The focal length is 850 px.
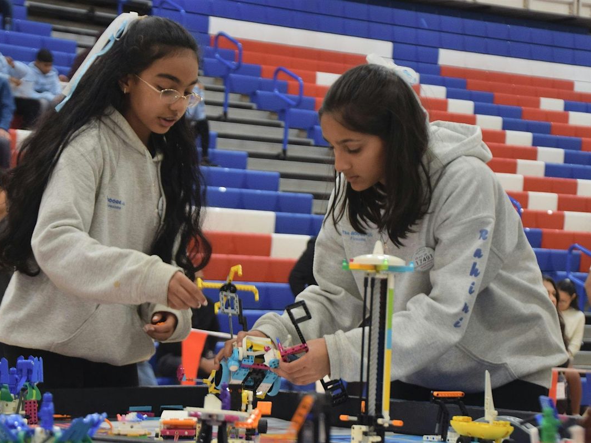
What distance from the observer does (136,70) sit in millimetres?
1879

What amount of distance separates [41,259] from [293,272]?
9.56ft

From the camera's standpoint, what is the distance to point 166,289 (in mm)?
1549

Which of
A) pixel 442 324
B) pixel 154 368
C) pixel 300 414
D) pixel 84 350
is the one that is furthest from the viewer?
pixel 154 368

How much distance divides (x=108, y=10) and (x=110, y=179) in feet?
29.1

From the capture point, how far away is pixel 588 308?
297 inches

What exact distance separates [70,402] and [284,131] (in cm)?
661

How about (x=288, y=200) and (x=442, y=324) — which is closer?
(x=442, y=324)

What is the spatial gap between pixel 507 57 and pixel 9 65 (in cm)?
728

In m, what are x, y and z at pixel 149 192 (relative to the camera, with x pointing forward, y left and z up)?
(1.95, 0.34, 0.07)

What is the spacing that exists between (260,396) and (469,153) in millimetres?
643

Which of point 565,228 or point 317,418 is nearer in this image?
point 317,418

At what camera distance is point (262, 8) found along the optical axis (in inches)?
412

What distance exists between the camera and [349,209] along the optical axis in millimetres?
1800

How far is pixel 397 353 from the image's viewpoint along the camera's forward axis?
1508 millimetres

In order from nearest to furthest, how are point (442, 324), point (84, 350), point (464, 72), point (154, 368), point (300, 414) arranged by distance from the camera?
1. point (300, 414)
2. point (442, 324)
3. point (84, 350)
4. point (154, 368)
5. point (464, 72)

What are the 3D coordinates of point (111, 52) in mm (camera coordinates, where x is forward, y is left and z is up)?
(1926, 418, 384)

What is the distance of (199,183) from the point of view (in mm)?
2132

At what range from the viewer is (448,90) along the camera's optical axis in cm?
1050

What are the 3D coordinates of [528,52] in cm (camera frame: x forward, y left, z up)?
(1193, -327, 237)

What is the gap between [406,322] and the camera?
153cm

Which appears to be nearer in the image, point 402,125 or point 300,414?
point 300,414

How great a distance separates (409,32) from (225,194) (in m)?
5.77
